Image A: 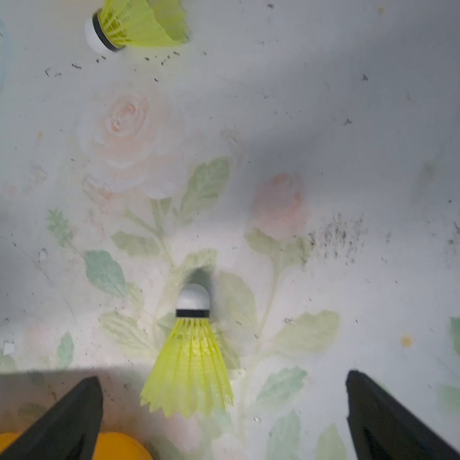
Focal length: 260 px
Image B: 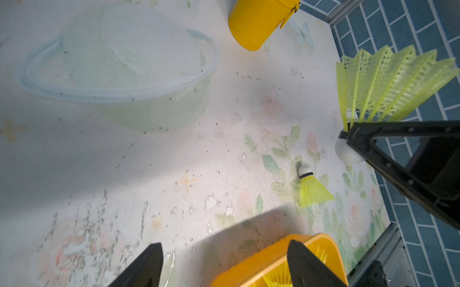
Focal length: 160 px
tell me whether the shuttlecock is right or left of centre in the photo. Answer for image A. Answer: left
